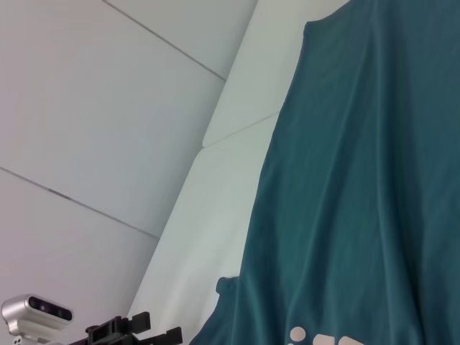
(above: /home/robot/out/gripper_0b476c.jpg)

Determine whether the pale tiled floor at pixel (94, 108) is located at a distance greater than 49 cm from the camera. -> yes
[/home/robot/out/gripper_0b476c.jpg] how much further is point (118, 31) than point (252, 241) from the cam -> Depth difference is 40.9 cm.
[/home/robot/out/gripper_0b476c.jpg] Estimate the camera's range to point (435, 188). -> About 33.3 cm from the camera.
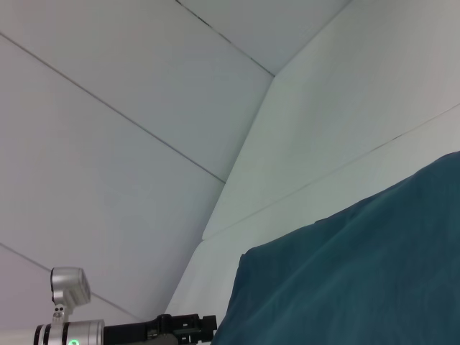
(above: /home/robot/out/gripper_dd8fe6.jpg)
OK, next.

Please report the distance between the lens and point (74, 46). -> About 106.6 cm.
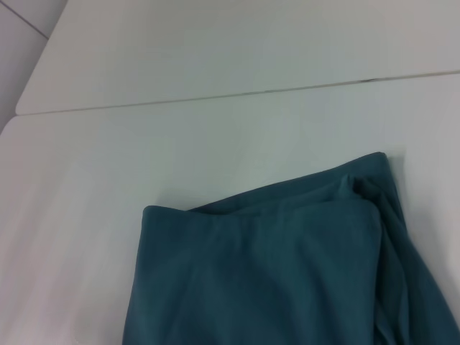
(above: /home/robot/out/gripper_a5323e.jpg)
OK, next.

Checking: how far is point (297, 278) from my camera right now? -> Roughly 36.4 cm.
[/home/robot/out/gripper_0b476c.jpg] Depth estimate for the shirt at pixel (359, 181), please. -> Close to 41.1 cm.
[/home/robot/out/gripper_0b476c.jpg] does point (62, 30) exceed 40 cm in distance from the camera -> yes
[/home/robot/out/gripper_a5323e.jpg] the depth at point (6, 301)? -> Roughly 59.2 cm from the viewpoint.
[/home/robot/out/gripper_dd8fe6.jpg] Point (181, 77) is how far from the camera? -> Looks like 118.6 cm.
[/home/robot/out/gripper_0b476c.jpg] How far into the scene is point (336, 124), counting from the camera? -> It's 49.2 cm away.
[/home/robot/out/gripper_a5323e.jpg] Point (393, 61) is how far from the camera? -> Close to 42.2 cm.
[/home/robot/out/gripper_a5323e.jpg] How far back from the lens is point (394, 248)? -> Approximately 33.9 cm.
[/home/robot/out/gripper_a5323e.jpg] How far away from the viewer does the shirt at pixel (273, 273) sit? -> 37.9 cm, roughly.
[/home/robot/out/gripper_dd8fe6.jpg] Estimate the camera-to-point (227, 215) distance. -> Roughly 97.1 cm.
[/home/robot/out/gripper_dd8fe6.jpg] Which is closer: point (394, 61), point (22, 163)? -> Point (394, 61) is nearer.
